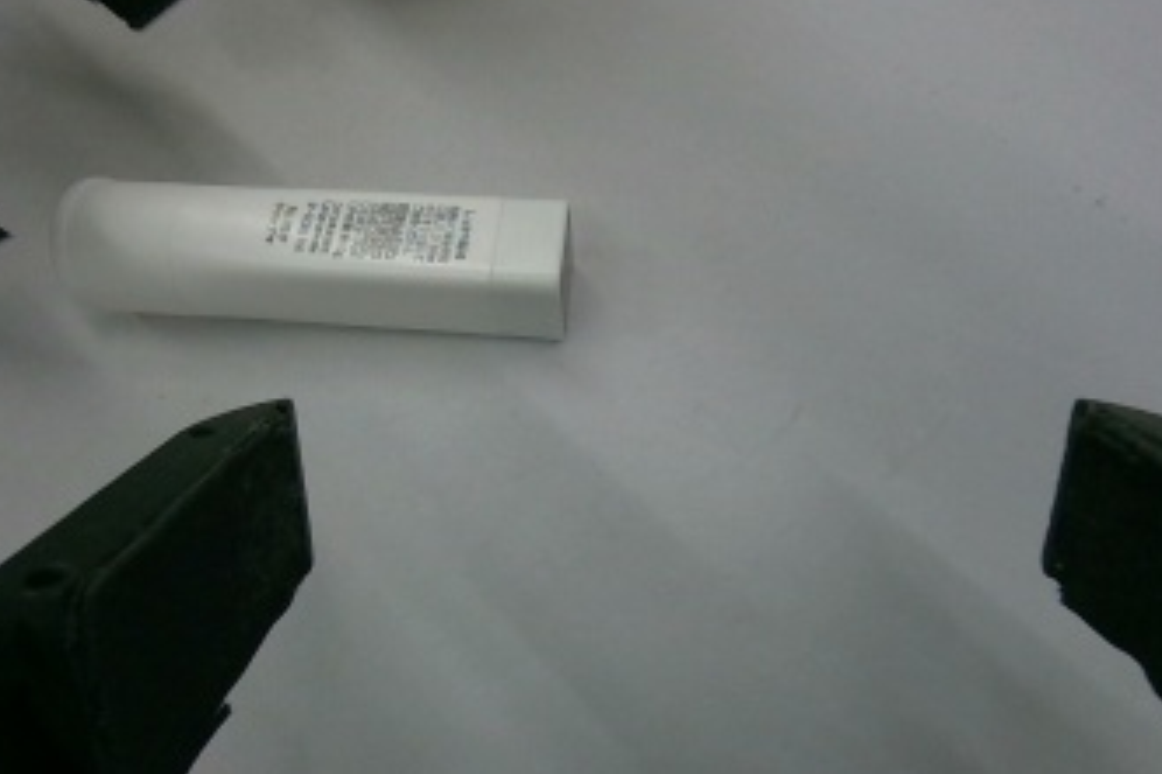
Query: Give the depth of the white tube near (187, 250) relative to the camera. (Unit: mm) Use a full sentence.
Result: The white tube near (187, 250) is at a depth of 131 mm.
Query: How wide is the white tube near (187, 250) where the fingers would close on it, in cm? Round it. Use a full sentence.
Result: Width-wise, the white tube near (187, 250) comes in at 2 cm.
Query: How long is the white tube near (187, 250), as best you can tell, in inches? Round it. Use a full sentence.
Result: Tip to tip, the white tube near (187, 250) measures about 4 in.
